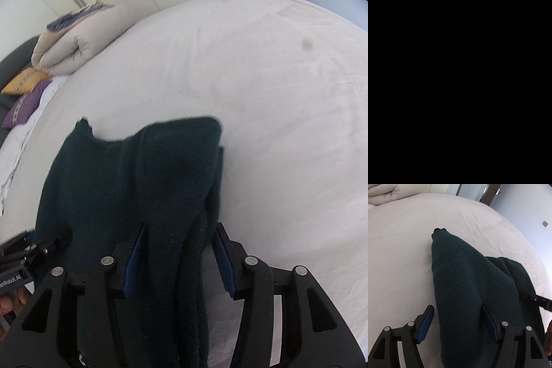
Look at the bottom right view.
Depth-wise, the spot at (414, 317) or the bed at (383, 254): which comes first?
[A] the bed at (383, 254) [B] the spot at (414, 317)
B
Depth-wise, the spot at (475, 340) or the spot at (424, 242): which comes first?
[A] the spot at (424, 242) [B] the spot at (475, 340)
B
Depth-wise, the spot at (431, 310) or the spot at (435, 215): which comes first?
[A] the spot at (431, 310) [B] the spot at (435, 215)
A
